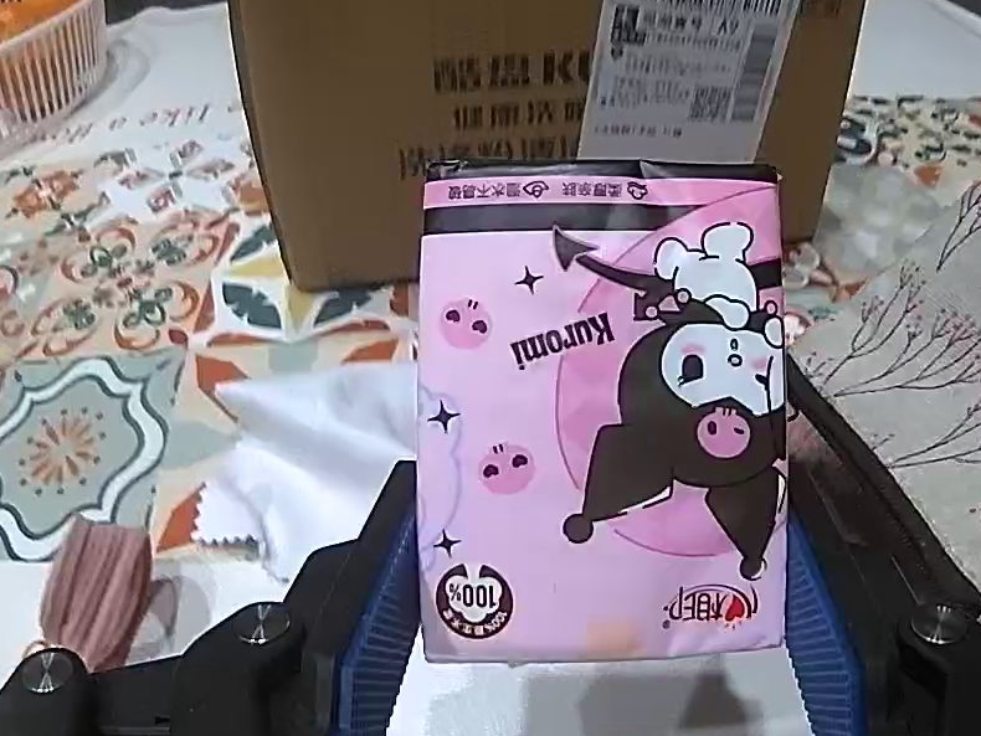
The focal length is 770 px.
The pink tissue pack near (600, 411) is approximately 5 centimetres in width.
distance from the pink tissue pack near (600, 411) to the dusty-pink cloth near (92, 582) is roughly 15 centimetres
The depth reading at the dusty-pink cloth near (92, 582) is 15 centimetres.
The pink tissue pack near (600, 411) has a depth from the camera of 10 centimetres.
